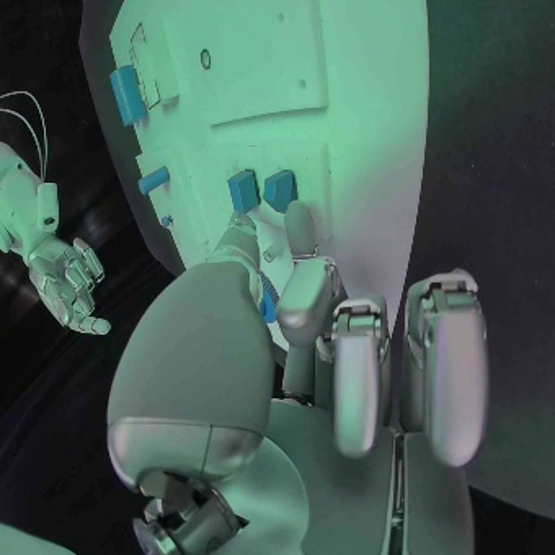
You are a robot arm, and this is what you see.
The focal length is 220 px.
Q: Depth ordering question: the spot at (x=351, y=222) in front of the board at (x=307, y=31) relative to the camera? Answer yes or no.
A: no
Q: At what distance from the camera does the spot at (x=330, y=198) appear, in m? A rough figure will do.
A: about 0.14 meters
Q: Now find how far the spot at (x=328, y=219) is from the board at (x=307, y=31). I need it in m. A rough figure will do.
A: about 0.09 meters
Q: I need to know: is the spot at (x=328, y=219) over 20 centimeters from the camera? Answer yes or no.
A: no
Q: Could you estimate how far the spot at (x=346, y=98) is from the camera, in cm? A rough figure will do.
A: about 10 centimeters
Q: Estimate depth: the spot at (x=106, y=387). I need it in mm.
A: about 613 millimeters
